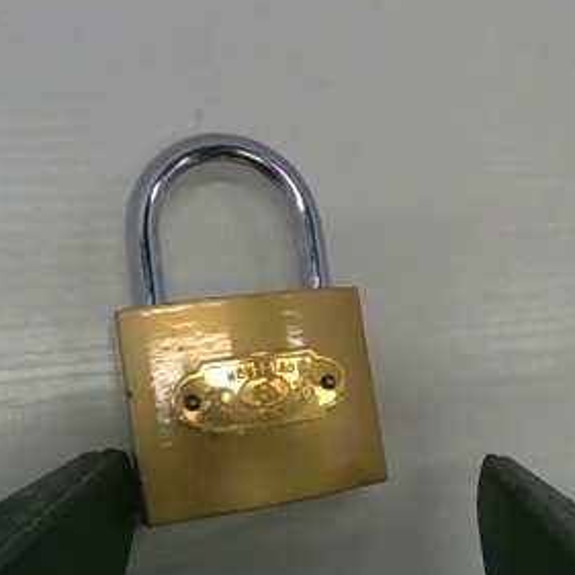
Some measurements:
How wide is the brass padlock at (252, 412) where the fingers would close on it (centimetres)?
4.7 cm
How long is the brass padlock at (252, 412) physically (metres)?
0.075 m
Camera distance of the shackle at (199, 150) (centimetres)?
16.2 cm
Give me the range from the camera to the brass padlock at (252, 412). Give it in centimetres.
15.0 cm
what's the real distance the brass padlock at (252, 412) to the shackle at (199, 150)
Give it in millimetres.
55 mm
